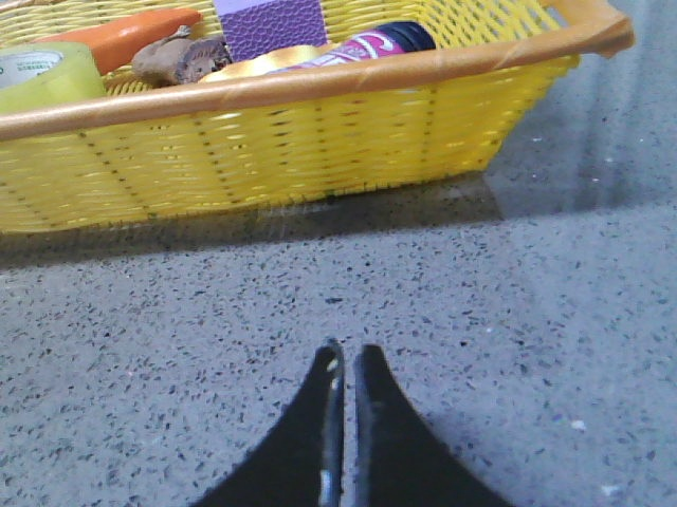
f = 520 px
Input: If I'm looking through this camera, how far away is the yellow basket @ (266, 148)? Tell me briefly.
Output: Depth: 19.3 cm.
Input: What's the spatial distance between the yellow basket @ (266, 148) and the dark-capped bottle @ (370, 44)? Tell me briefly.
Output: roughly 7.7 cm
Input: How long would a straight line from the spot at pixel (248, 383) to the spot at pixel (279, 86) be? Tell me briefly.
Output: Close to 9.6 cm.
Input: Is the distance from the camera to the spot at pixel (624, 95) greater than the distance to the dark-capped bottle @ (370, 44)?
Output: Yes.
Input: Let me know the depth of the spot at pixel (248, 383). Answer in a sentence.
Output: I'd say 16.9 cm.
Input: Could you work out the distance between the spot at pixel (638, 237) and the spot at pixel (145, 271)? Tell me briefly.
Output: Somewhere around 19.7 cm.
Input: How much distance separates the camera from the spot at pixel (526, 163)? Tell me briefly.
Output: Looks like 24.7 cm.
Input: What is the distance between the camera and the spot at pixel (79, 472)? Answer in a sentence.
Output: The depth is 15.2 cm.
